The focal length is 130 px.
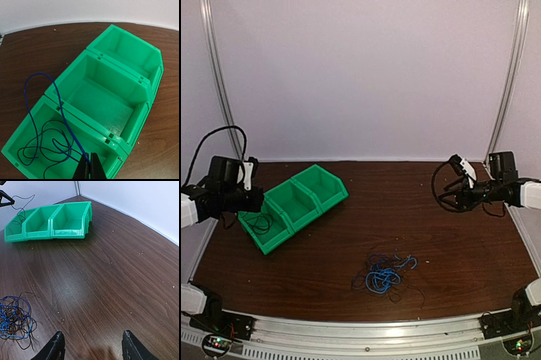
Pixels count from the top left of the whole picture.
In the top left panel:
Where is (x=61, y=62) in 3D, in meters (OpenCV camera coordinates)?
(-0.075, -0.073, 0.323)

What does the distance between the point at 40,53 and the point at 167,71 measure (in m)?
0.393

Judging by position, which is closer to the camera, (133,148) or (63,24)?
(133,148)

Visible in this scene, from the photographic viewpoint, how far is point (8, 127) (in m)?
0.236

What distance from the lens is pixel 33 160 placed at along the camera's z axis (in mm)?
204

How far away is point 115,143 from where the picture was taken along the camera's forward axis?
16.8 cm

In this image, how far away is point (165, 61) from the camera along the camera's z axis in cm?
36.0

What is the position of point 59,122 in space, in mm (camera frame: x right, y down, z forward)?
(-63, 68, 248)

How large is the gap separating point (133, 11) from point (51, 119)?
1.587 feet

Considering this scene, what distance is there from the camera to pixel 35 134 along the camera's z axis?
21.5cm

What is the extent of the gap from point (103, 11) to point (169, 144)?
47.8 centimetres

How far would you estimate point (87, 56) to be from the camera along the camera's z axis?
0.240 metres

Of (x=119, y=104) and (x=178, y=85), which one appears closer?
(x=119, y=104)

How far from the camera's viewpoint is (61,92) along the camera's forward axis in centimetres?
22.6

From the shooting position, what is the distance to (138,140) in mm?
246

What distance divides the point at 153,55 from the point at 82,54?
180 millimetres

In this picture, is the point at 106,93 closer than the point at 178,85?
Yes
